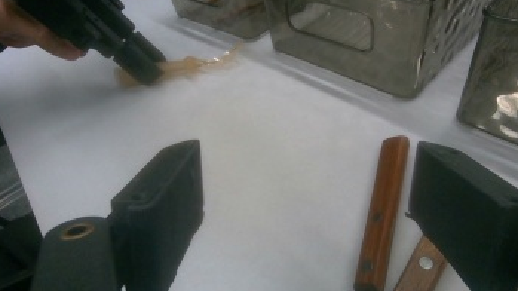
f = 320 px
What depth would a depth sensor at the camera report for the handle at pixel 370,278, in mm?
145mm
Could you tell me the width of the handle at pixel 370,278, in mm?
14mm
